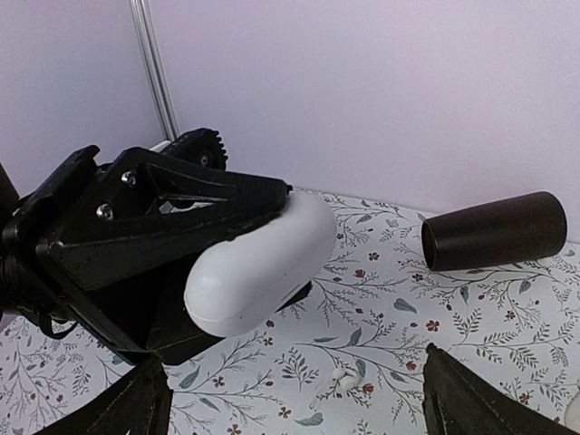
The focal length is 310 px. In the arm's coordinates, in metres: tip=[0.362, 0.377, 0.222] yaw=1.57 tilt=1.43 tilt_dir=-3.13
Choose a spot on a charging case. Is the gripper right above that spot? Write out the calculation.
Charging case: at (258, 273)
Where the gripper would land: below the image
Error right in the image: about -0.006 m
Error up in the image: about 0.017 m
Image right, in the arm's axes = (cos(yaw), sin(yaw)) = (cos(1.57), sin(1.57)) = (0.001, 1.000)
Image up, in the arm's axes = (-sin(yaw), cos(yaw)) = (-1.000, 0.001)
Move = error right * image right + error up * image up = -0.006 * (0.001, 1.000) + 0.017 * (-1.000, 0.001) = (-0.017, -0.006) m
New position = tip + move = (0.362, 0.377) + (-0.017, -0.006) = (0.345, 0.371) m
Distance to move = sqrt((-0.017)^2 + (-0.006)^2) = 0.018 m
Lined up (within 0.02 m)? 0.018 < 0.02, so yes
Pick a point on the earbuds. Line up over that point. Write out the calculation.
Earbuds: at (343, 377)
Where the gripper would land: below the image
Error right in the image: about 0.022 m
Error up in the image: about 0.098 m
Image right, in the arm's axes = (cos(yaw), sin(yaw)) = (cos(1.57), sin(1.57)) = (0.001, 1.000)
Image up, in the arm's axes = (-sin(yaw), cos(yaw)) = (-1.000, 0.001)
Move = error right * image right + error up * image up = 0.022 * (0.001, 1.000) + 0.098 * (-1.000, 0.001) = (-0.098, 0.022) m
New position = tip + move = (0.362, 0.377) + (-0.098, 0.022) = (0.264, 0.399) m
Distance to move = sqrt((-0.098)^2 + 0.022^2) = 0.100 m
Lined up before the move (within 0.02 m)? 0.100 >= 0.02, so no
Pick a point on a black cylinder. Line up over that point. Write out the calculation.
Black cylinder: at (494, 231)
Where the gripper would land: below the image
Error right in the image: about 0.241 m
Error up in the image: about 0.218 m
Image right, in the arm's axes = (cos(yaw), sin(yaw)) = (cos(1.57), sin(1.57)) = (0.001, 1.000)
Image up, in the arm's axes = (-sin(yaw), cos(yaw)) = (-1.000, 0.001)
Move = error right * image right + error up * image up = 0.241 * (0.001, 1.000) + 0.218 * (-1.000, 0.001) = (-0.218, 0.241) m
New position = tip + move = (0.362, 0.377) + (-0.218, 0.241) = (0.144, 0.618) m
Distance to move = sqrt((-0.218)^2 + 0.241^2) = 0.325 m
Lined up before the move (within 0.02 m)? 0.325 >= 0.02, so no
